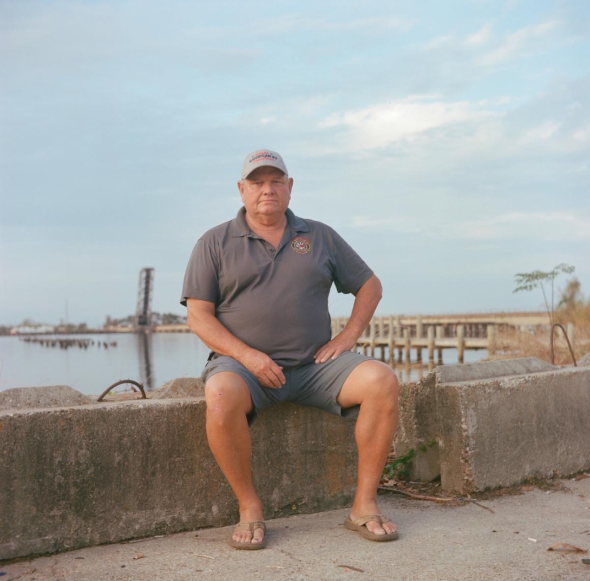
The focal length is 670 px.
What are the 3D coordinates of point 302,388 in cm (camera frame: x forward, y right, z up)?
(336, 4, -49)

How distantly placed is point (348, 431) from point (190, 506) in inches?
36.4

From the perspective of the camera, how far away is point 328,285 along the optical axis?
140 inches

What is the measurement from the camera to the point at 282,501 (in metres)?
3.48

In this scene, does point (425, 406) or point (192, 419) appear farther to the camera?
point (425, 406)

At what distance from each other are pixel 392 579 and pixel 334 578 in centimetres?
22

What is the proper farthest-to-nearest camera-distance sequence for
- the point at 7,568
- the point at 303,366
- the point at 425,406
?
the point at 425,406, the point at 303,366, the point at 7,568

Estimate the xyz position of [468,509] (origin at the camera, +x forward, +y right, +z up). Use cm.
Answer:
(358, 92, -116)

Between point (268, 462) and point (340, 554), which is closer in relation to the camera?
point (340, 554)

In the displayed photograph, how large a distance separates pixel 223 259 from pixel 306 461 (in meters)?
1.15

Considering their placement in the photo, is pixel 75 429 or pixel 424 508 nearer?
pixel 75 429

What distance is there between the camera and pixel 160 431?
3221 mm

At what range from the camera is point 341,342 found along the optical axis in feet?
11.3

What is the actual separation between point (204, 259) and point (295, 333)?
0.59 metres

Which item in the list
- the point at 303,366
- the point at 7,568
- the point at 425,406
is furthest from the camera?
the point at 425,406

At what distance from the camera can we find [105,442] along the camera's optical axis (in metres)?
3.11

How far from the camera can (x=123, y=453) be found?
3145 mm

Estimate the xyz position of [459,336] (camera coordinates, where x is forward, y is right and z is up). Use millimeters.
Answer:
(31844, 7752, -2184)

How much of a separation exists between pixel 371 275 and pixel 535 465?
5.17ft

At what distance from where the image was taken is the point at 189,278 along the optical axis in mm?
3361

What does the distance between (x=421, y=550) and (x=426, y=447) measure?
1180mm

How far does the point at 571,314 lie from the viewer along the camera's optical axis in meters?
21.5

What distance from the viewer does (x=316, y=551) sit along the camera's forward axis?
9.56 ft
